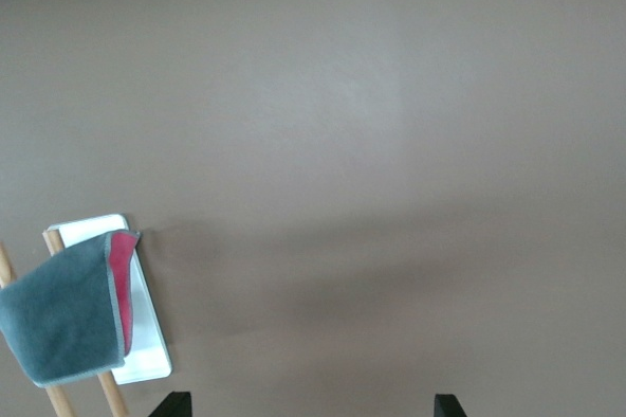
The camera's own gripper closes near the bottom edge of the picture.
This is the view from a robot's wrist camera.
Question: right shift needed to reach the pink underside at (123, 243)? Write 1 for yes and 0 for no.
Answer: 0

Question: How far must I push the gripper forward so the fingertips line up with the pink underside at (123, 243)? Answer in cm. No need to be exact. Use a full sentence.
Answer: Along where the gripper points, the separation between its tips and the pink underside at (123, 243) is 33 cm.

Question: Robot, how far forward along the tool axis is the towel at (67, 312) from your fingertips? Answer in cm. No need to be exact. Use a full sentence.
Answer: Along the tool axis, the towel at (67, 312) sits beyond the tool tip by 27 cm.

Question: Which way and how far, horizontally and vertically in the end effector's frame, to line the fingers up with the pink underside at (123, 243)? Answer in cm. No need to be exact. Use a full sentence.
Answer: The sideways and vertical offset from the gripper's axis to the pink underside at (123, 243) is 25 cm left and 4 cm up.

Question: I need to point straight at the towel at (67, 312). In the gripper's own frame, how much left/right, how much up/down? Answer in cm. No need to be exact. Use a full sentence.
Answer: To line the gripper up with the towel at (67, 312) in its own frame, it should move 29 cm left and 3 cm down.

